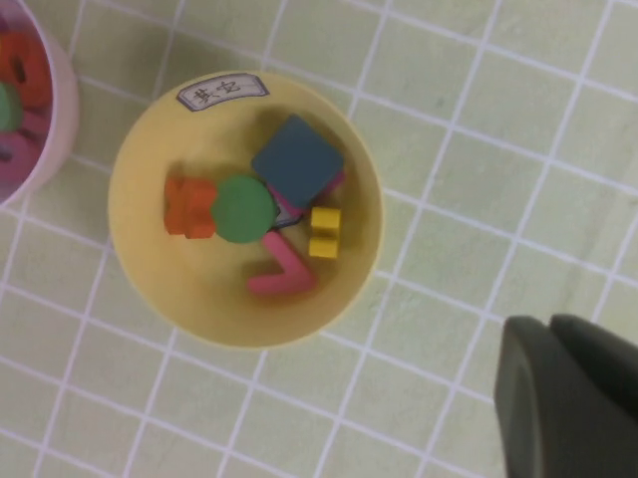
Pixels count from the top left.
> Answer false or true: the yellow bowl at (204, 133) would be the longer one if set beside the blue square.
true
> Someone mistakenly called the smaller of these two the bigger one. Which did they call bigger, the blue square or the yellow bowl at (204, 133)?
the blue square
